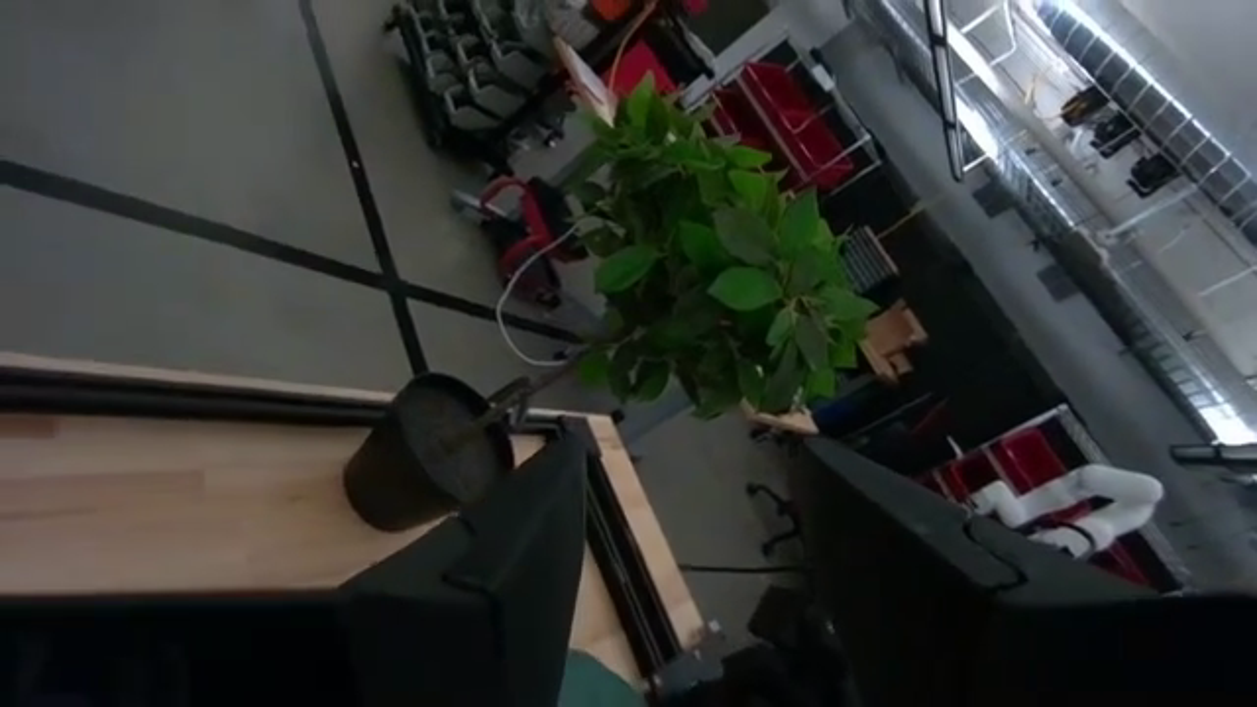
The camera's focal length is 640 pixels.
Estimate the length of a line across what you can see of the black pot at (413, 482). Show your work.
True span ≈ 14.1 cm
Edge pixels: (358, 513), (487, 402)
Apparent span = √((487 - 358)² + (513 - 402)²) = 170 px
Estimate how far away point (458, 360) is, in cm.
231.8
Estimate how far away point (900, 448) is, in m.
4.10
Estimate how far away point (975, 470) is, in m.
3.80
